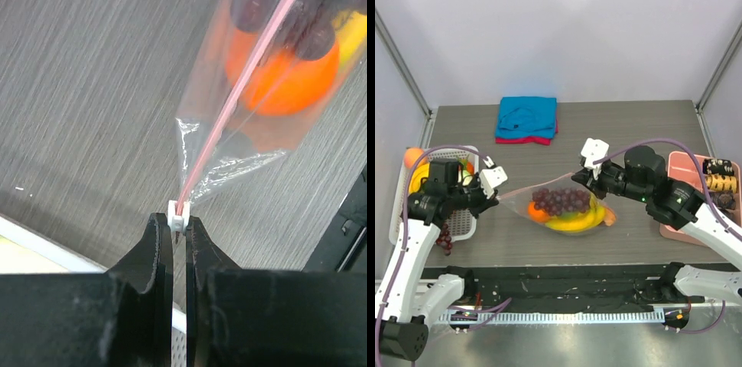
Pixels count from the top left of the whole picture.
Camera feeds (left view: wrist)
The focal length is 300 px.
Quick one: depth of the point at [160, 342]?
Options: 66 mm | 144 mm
66 mm
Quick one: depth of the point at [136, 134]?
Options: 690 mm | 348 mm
348 mm
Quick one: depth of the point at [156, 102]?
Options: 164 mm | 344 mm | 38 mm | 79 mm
344 mm
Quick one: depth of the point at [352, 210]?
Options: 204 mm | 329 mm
329 mm
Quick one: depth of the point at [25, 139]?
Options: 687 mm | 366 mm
366 mm
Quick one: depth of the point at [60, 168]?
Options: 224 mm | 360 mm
360 mm
